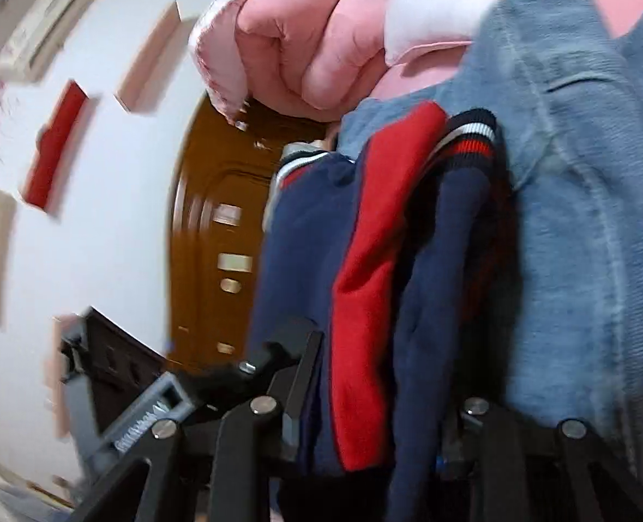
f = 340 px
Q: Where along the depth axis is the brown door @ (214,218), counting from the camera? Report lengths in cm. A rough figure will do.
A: Roughly 104 cm
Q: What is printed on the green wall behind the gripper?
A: The wall is white, not green.
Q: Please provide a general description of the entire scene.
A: A black gripper is positioned close to a dark navy and red garment with striped ribbed edging, beside light blue denim. Pink fabric lies along the top of the view. In the background are a white wall with several mounted pieces and a brown wooden panel bearing small pale labels or stickers.
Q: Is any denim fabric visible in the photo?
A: Yes, light blue denim is visible.
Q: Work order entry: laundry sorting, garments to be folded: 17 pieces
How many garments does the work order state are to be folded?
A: 17 pieces
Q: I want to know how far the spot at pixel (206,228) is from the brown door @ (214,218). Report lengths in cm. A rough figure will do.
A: Roughly 4 cm
